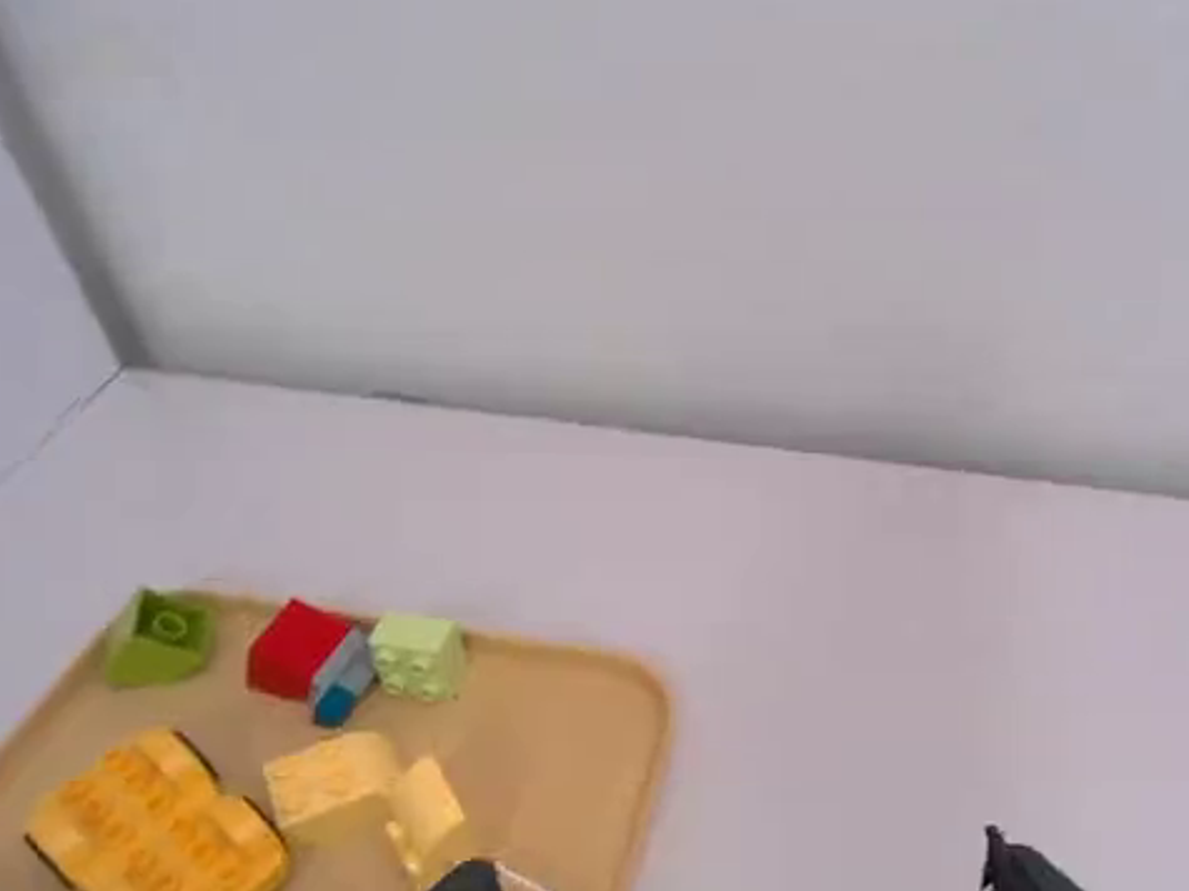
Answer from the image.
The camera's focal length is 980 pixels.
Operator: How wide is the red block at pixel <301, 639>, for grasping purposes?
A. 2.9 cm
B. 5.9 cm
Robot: A
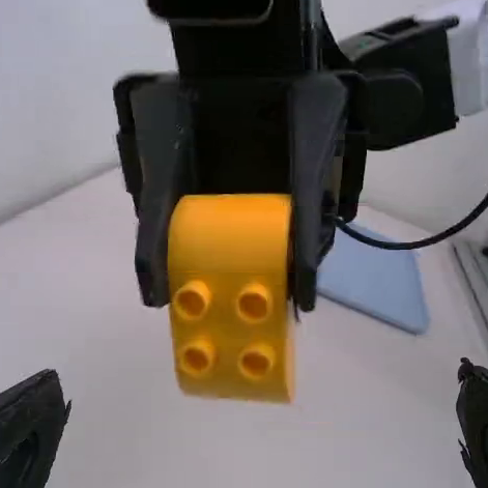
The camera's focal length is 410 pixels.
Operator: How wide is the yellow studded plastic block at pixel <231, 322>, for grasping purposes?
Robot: 2.8 cm
